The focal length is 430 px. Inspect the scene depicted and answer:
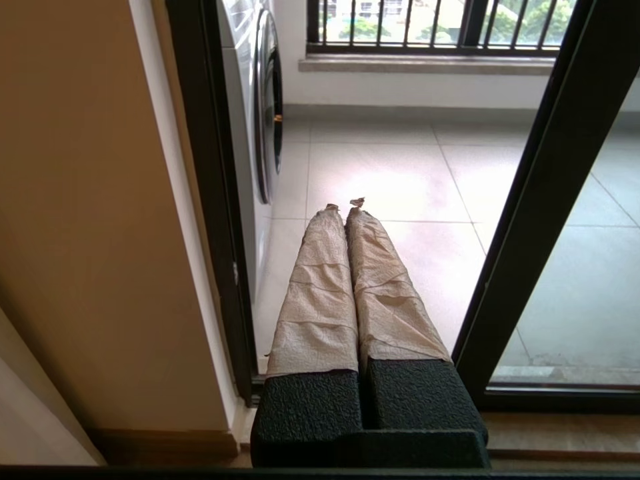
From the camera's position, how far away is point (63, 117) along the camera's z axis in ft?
1.687

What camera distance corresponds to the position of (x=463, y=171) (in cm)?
191.0

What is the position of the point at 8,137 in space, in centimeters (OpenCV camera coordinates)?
(-40.0, -13.1, 53.9)

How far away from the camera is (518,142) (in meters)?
2.072

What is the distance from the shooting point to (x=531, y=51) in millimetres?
2287

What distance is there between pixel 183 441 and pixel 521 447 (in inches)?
28.77

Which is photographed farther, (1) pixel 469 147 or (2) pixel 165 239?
(1) pixel 469 147

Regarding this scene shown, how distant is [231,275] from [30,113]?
0.394m

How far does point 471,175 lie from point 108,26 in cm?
168.2

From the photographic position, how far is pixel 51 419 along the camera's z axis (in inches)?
31.86

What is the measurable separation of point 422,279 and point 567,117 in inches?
35.44

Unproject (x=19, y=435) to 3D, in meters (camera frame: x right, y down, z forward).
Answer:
(-0.536, 0.349, 0.741)

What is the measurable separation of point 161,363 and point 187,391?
95 mm

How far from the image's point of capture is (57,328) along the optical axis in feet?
2.560

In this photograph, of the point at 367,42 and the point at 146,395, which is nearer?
the point at 146,395

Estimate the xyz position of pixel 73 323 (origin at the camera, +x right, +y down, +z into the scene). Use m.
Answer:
(-0.450, 0.152, 0.766)

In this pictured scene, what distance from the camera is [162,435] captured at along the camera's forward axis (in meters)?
0.991

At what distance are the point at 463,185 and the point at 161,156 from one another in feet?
5.044

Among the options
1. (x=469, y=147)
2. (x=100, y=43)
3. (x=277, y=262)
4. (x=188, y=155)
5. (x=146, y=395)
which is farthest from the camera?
(x=469, y=147)

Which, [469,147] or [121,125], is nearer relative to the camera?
[121,125]

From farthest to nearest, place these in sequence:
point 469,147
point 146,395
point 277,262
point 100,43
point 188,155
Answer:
1. point 469,147
2. point 277,262
3. point 146,395
4. point 188,155
5. point 100,43

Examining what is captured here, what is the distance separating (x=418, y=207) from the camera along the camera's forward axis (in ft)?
5.673

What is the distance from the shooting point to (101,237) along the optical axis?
0.630m
